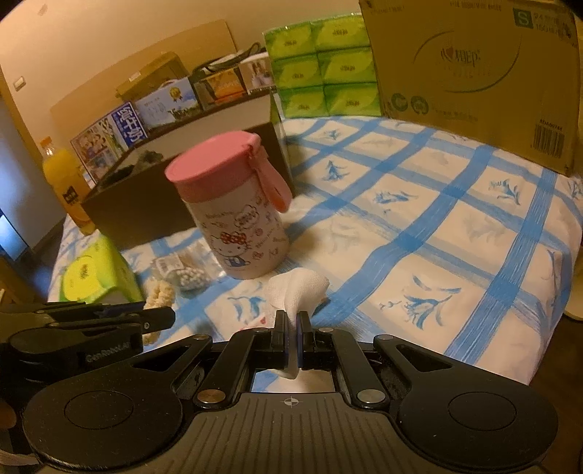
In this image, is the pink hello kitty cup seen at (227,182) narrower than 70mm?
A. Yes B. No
B
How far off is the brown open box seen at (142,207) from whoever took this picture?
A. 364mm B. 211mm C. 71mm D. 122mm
A
